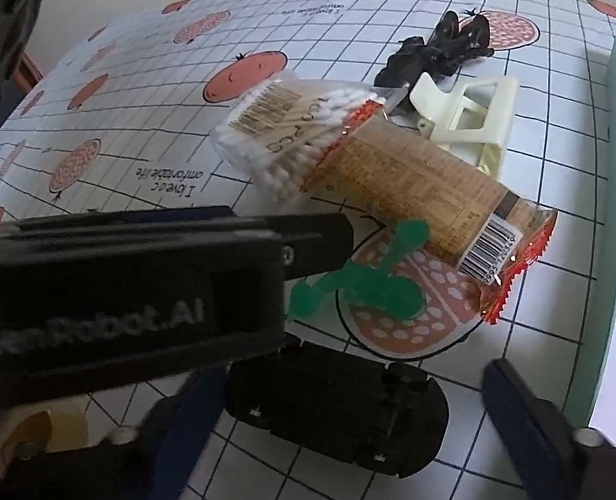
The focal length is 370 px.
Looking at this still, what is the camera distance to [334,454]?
0.10 m

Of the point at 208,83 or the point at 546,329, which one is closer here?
the point at 546,329

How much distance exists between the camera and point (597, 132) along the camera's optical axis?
0.15m

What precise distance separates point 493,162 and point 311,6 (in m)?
0.27

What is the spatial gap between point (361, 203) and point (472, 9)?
0.765ft

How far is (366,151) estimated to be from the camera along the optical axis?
0.14m

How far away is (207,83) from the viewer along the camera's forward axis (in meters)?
0.28

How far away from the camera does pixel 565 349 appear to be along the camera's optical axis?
0.11 meters

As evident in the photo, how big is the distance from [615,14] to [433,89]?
258mm

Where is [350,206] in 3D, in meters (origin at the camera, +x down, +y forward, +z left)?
(-0.020, 0.170, -0.020)

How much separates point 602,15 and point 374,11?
0.690 feet

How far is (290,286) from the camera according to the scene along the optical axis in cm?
15.7

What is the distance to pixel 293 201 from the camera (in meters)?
0.16

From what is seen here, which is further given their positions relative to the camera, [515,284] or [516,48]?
[516,48]

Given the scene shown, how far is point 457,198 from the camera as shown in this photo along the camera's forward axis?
0.12 m

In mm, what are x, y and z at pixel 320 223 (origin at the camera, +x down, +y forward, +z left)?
(-8, 107, -4)

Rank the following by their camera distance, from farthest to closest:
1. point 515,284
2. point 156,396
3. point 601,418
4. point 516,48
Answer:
point 516,48, point 156,396, point 515,284, point 601,418

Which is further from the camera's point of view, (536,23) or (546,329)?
(536,23)

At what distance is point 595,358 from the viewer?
87mm

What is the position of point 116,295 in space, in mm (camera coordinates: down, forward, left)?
(6, 44, 25)

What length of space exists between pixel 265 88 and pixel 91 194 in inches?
6.65

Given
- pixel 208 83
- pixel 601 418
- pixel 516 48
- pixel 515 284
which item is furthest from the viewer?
pixel 208 83

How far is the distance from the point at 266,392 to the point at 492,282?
0.08 metres
